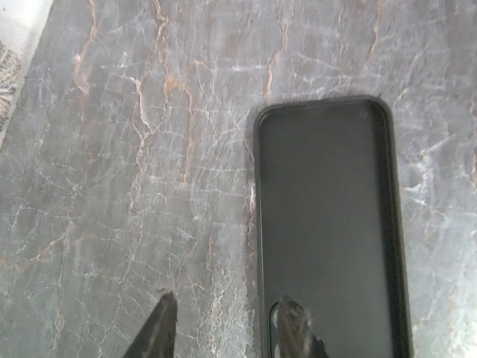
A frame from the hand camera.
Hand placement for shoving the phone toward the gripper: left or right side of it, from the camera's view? Right
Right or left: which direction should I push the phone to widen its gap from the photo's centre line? Right
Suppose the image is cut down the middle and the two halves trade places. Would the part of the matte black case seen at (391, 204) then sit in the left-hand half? Yes
